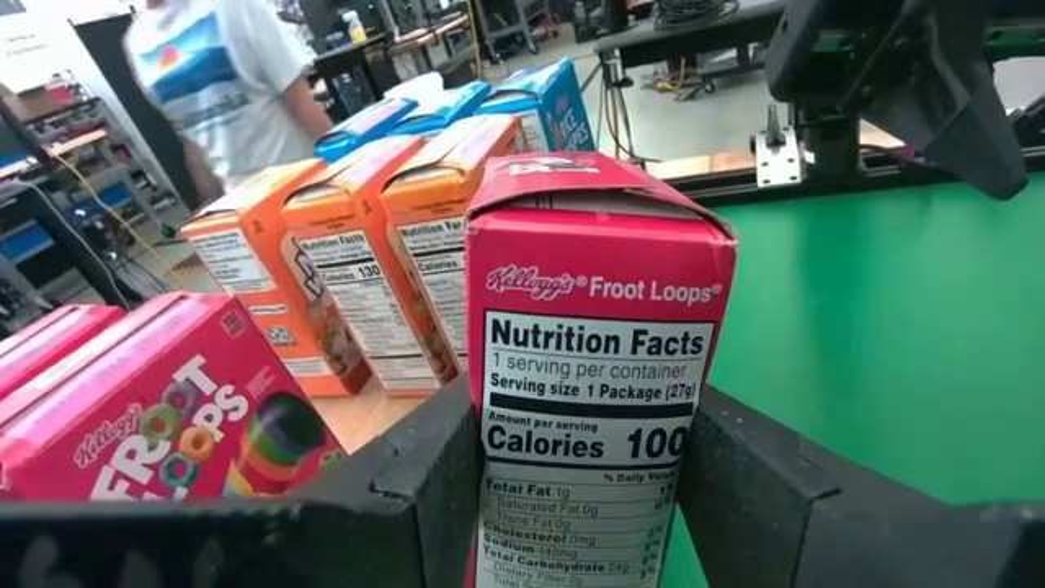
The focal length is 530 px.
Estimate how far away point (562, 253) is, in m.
0.078
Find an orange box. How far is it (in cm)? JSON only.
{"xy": [258, 267], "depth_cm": 26.3}
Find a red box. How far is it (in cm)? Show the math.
Pixel: (600, 258)
Edge pixels: (469, 370), (707, 370)
Apparent span = 707 − 469 = 238 px
Actual span ≈ 3.8 cm
Depth = focal length × actual span ÷ apparent span = 530 × 3.8 ÷ 238 = 8.5 cm
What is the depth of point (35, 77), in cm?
405.8
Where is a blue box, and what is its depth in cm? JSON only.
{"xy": [539, 95], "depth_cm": 27.6}
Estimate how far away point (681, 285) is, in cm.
7.9
